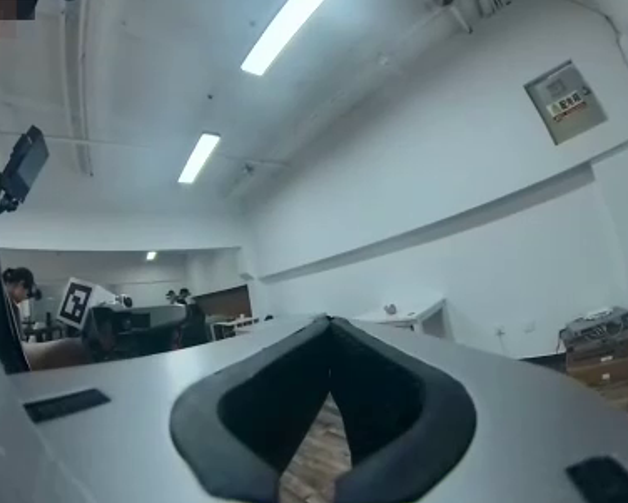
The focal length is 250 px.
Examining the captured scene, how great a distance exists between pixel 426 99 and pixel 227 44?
2076 millimetres

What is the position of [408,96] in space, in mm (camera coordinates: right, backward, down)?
(997, -2213, -1610)

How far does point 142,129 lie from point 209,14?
189.7 cm

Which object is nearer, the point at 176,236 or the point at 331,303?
the point at 331,303

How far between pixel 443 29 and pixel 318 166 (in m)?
2.313

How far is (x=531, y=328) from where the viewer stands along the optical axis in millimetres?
1754

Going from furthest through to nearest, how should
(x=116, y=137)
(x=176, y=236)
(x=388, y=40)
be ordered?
(x=176, y=236) → (x=116, y=137) → (x=388, y=40)

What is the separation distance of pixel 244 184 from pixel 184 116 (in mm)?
1873

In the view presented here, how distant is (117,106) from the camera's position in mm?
2266

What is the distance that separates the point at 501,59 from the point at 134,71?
3.598 m

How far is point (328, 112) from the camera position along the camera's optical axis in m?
2.880

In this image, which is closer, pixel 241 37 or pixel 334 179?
pixel 241 37

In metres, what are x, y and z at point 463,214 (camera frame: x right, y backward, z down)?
(1.398, -2.120, -0.303)

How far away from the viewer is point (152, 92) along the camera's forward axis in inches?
88.19

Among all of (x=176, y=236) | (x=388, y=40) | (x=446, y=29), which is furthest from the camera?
(x=176, y=236)

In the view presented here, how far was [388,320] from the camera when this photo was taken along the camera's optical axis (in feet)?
7.165

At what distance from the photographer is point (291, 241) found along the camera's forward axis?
13.263 ft

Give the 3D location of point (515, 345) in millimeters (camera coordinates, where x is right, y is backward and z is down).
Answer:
(1756, -1878, 917)

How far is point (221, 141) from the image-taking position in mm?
3352

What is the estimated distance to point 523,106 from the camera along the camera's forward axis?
142.7cm

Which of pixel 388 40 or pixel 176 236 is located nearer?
pixel 388 40

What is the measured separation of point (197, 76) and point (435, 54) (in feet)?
8.363

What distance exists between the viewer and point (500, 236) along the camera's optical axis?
1.890 metres
